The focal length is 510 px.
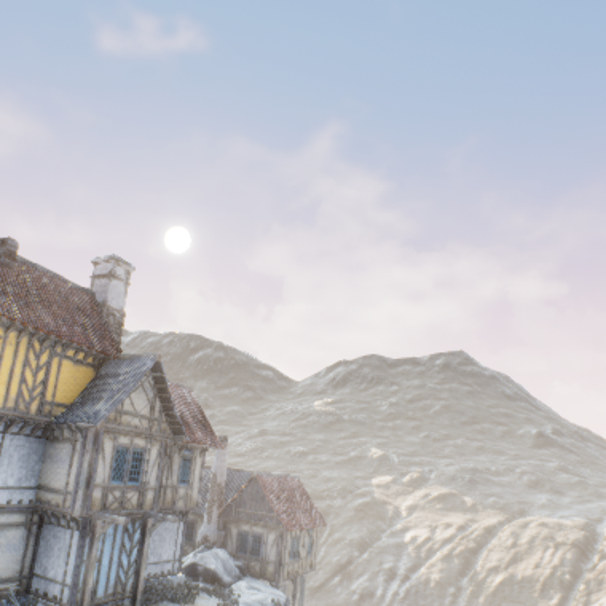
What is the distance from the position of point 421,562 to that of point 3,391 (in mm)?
52738

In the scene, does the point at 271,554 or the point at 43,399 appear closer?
the point at 43,399

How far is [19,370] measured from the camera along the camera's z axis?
15671 millimetres

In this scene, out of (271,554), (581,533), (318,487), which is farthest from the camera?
(318,487)

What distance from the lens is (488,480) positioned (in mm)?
79927

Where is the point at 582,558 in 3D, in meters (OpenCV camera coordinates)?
(27.89, 26.42, 54.26)

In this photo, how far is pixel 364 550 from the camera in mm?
58232

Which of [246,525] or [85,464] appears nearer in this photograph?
[85,464]

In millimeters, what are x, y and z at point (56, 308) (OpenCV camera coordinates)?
(-9352, 287, 18179)

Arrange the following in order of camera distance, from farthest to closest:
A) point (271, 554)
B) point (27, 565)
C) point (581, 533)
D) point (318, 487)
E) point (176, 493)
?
1. point (318, 487)
2. point (581, 533)
3. point (271, 554)
4. point (176, 493)
5. point (27, 565)

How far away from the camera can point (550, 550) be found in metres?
55.1

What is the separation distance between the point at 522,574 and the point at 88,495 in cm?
5016

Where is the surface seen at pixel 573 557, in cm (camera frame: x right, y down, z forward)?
(2670, 2603, 5368)

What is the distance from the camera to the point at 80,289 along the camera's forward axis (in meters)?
21.2

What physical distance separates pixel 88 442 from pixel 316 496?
197 feet

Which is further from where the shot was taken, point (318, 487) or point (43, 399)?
point (318, 487)

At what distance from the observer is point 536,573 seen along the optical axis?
51.8 m

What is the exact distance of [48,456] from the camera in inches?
663

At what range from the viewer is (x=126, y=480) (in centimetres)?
1756

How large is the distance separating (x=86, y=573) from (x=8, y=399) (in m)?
6.30

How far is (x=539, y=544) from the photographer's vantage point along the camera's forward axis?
56379mm

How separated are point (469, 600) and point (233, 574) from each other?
32.8 meters

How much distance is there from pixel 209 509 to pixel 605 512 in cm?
6064
